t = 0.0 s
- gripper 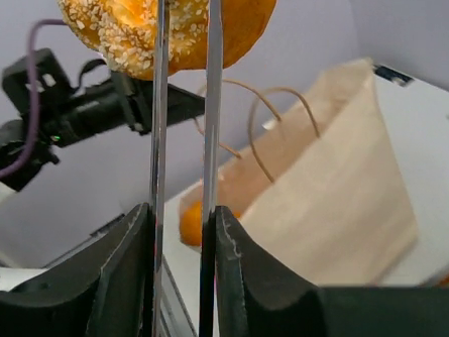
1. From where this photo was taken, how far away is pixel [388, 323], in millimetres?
33 mm
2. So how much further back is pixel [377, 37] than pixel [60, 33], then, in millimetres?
252 mm
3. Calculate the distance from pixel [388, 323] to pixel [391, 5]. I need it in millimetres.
963 mm
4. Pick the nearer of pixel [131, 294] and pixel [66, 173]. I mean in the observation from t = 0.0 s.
pixel [131, 294]
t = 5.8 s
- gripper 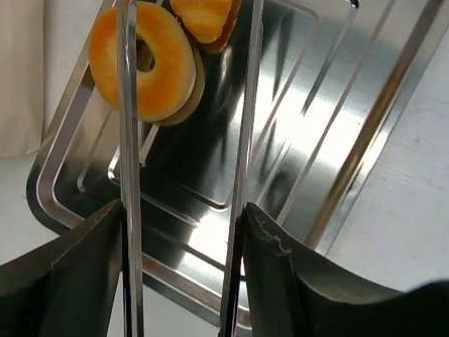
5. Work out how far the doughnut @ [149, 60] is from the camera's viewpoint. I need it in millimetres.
311 mm
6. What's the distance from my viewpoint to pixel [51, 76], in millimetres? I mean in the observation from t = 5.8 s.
352 mm
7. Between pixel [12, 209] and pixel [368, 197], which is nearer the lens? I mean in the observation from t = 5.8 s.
pixel [368, 197]
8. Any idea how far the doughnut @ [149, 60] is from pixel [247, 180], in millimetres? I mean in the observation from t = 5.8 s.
124 mm
